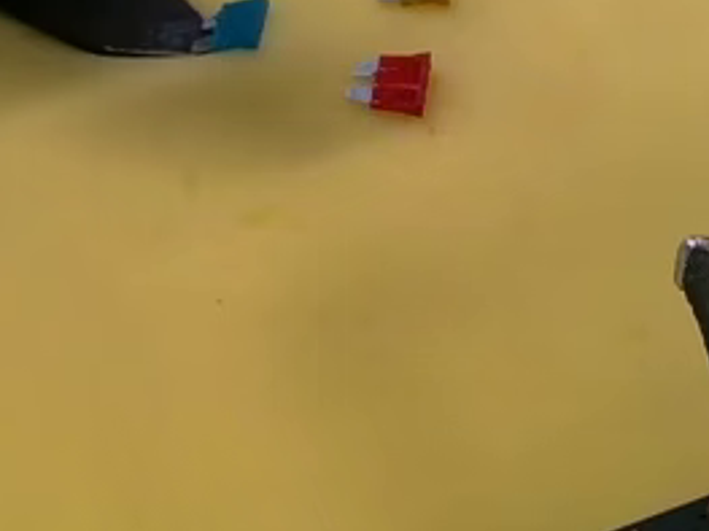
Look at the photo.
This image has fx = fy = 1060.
Find the distance between the surface at (373,400) and the camera.
19.8cm

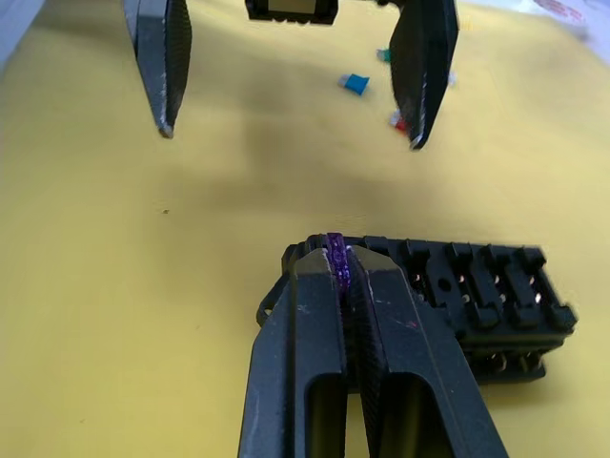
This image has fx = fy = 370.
Find the distance between the surface at (345,410) and the camera.
6.2cm

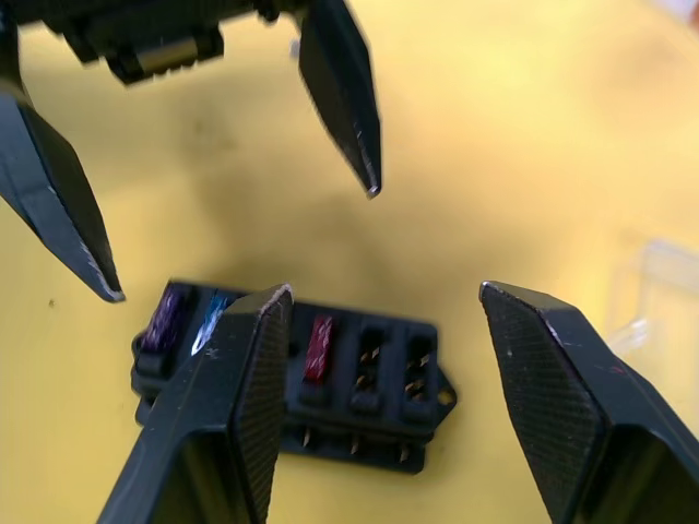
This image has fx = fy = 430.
Find the distance between the surface at (368,191) and the camera.
13.0cm

